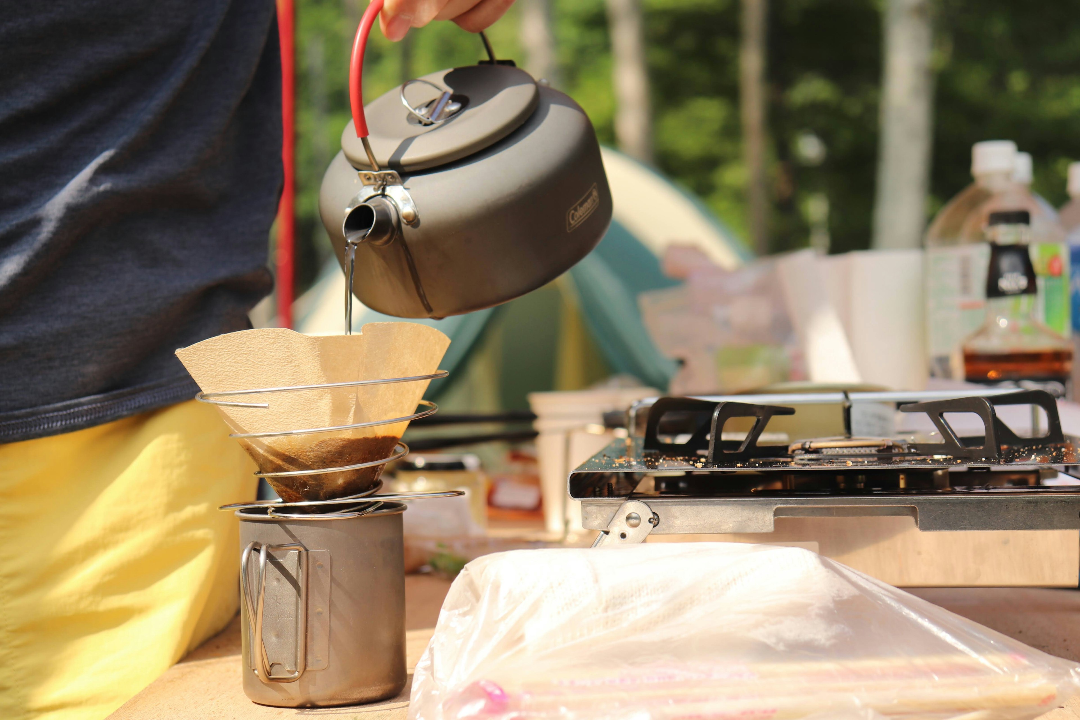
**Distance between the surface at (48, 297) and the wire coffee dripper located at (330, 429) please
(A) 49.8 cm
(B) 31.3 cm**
(B) 31.3 cm

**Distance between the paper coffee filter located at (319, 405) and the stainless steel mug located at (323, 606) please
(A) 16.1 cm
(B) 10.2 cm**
(B) 10.2 cm

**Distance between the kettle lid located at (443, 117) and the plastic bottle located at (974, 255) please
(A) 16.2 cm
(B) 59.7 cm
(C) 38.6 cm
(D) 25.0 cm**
(B) 59.7 cm

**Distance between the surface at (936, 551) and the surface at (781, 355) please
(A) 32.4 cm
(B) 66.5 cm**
(B) 66.5 cm

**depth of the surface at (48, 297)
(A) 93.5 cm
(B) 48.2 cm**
(A) 93.5 cm

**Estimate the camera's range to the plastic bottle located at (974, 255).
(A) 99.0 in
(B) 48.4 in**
(B) 48.4 in

